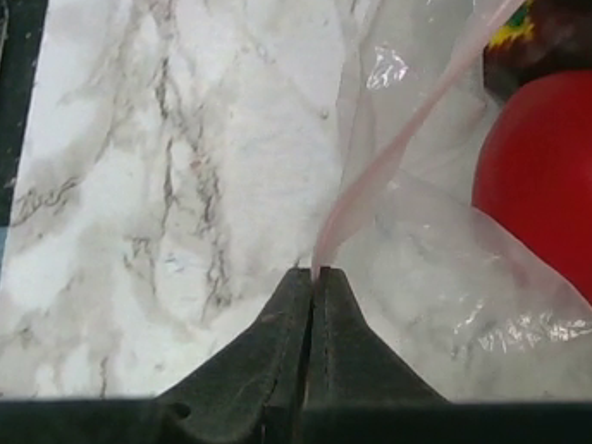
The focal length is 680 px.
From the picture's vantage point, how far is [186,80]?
338 millimetres

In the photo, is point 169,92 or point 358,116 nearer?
point 358,116

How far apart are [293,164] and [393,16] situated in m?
0.085

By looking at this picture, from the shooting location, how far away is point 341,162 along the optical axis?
0.325 metres

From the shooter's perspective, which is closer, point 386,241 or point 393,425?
point 393,425

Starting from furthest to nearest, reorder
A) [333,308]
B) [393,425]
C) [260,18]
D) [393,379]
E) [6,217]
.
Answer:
[6,217]
[260,18]
[333,308]
[393,379]
[393,425]

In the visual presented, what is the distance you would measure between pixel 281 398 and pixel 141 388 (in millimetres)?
273

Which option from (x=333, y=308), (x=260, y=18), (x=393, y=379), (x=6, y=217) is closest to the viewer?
(x=393, y=379)

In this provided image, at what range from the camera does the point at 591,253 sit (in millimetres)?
226

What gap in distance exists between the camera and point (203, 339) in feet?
1.093

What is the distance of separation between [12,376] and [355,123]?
0.689ft

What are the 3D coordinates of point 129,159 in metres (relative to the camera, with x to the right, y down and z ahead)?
(-0.082, -0.031, 0.341)

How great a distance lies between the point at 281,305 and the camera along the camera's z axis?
0.118m

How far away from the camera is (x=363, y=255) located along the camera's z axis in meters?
0.324

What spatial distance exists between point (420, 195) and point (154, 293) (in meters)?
0.138

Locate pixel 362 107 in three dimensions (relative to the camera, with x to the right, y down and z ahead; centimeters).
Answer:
(3.1, -5.3, 31.3)

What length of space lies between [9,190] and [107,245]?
0.205 feet

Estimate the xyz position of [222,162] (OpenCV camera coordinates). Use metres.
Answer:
(-0.035, -0.029, 0.334)

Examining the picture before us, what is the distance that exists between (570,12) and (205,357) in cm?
23.2

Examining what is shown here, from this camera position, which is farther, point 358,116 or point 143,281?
point 143,281

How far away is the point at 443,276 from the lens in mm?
312

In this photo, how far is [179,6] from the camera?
0.339 metres

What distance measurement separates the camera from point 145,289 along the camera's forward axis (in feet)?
1.109
